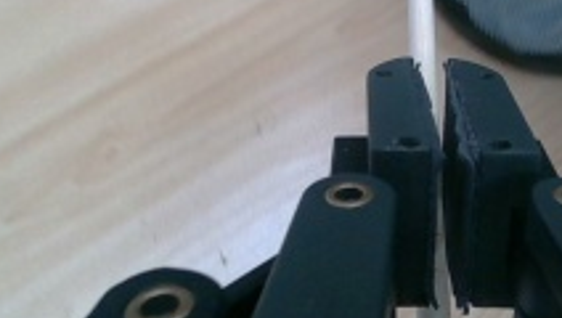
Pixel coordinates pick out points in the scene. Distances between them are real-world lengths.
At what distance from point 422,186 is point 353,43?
0.305m

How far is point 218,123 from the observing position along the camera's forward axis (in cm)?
36.0

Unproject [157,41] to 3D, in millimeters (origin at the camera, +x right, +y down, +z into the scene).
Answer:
(-76, -76, 383)

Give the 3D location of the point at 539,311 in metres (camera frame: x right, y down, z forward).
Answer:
(0.036, 0.021, 0.076)

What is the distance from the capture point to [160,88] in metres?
0.371

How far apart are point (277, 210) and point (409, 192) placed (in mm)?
257

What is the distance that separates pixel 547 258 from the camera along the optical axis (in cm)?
6.6

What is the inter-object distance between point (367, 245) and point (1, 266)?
0.315 metres

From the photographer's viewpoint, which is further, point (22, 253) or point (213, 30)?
point (213, 30)

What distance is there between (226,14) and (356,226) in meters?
0.337

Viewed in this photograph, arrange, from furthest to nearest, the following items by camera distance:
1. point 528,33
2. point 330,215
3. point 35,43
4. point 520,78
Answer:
point 35,43, point 520,78, point 528,33, point 330,215

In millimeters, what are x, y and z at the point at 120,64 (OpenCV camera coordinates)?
(-97, -59, 378)

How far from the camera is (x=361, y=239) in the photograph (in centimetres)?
6.8

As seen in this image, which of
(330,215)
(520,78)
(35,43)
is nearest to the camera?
(330,215)

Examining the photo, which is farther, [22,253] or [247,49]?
[247,49]

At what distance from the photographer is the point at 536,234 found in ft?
0.227

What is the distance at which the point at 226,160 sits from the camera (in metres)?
0.351

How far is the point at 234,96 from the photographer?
0.366 metres

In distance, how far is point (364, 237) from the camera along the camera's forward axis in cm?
6.8

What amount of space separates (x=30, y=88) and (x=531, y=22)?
0.995 ft

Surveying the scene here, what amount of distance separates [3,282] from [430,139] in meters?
0.307

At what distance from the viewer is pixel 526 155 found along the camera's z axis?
0.077m

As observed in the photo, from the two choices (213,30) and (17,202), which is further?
(213,30)
